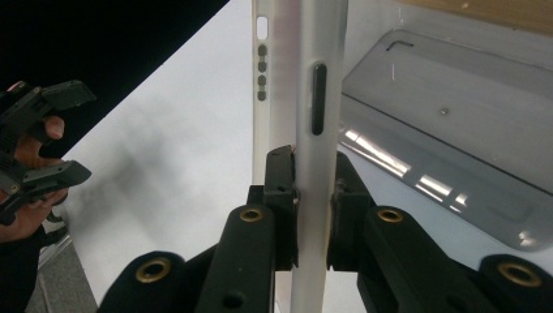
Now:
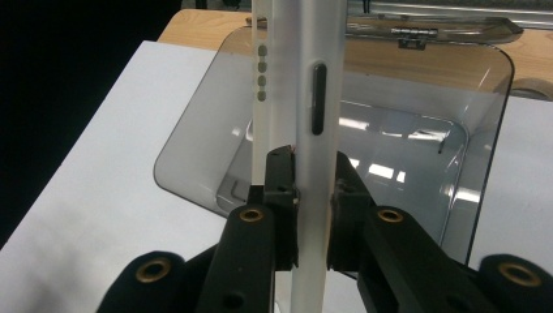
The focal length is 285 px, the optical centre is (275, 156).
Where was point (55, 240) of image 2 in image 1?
[145, 124]
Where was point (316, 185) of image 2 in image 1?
moved
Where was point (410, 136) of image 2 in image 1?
out of view
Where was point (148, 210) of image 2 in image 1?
[238, 116]
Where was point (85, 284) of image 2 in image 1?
[165, 166]
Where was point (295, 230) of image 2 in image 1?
on the gripper
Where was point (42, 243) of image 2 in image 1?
[133, 124]
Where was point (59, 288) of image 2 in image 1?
[141, 164]
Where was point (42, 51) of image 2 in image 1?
out of view
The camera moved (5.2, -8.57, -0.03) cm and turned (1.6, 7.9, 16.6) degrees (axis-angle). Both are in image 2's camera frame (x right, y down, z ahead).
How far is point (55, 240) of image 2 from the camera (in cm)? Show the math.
Match in image 1: (145, 124)
Lens distortion: small
Without the rotation = (145, 124) rotated by (-1.6, -7.9, -16.6) degrees = (92, 177)
Disparity in y = 177 − 240 = -63 px
Pixels from centre = 177 − 156 = 21 px
Depth = (focal length × move down − pixels from centre × move ahead) ÷ disparity = (285 × (-8.57) − 21 × (-0.03)) ÷ (-63) = (-2442.45 − (-0.63)) ÷ (-63) = -2441.82 ÷ (-63) = 38.8 cm
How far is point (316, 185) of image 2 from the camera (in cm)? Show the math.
Match in image 1: it moved, so can't triangulate
Estimated depth ≈ 7.8 cm
